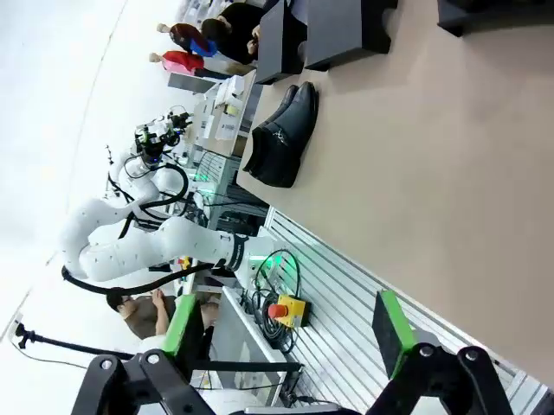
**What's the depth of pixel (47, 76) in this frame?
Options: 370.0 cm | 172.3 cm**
370.0 cm

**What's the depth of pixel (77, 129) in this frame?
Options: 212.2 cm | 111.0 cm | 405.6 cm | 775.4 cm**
405.6 cm

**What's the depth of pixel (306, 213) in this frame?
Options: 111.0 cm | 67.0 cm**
67.0 cm

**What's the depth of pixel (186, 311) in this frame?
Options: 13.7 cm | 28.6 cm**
13.7 cm

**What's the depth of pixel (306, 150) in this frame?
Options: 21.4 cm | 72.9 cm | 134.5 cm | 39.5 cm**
72.9 cm

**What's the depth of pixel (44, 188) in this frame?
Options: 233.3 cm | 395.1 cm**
395.1 cm

